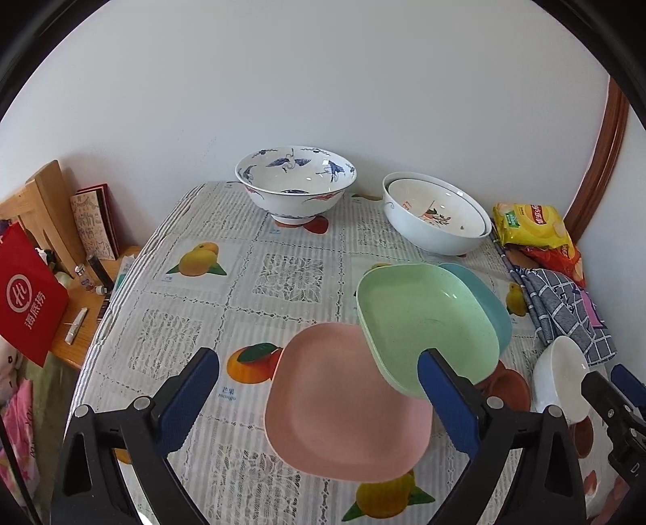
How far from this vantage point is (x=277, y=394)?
191mm

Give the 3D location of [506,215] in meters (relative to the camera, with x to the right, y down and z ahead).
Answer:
(0.369, -0.131, 0.377)

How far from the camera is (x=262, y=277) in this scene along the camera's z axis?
29.9 cm

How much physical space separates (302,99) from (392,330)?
0.395 metres

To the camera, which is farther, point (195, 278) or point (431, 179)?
point (431, 179)

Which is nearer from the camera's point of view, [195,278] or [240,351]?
[240,351]

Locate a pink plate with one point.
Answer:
(343, 408)

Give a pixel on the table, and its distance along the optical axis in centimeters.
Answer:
(259, 267), 31.0 centimeters

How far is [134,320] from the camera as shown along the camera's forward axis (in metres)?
0.237

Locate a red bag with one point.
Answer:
[28, 299]

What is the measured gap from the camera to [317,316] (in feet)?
0.886

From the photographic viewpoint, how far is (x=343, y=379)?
21.9 cm

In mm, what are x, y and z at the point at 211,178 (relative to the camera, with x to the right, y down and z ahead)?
(-225, -215, 453)

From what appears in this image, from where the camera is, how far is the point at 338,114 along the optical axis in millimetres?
366

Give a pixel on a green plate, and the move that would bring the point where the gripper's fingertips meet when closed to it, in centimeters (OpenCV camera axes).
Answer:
(424, 319), offset (10.8, 0.4, 10.7)

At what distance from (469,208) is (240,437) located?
48.1 cm

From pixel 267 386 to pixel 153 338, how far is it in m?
0.140

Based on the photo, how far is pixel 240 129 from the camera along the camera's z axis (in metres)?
0.385

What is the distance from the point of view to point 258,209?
0.397 meters

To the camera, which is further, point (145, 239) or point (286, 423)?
point (145, 239)

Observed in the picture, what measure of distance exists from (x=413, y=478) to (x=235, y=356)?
0.211m

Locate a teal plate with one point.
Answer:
(481, 295)

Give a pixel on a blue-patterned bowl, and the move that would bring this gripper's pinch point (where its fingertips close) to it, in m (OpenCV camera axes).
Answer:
[295,182], offset (-0.042, -0.210, 0.283)
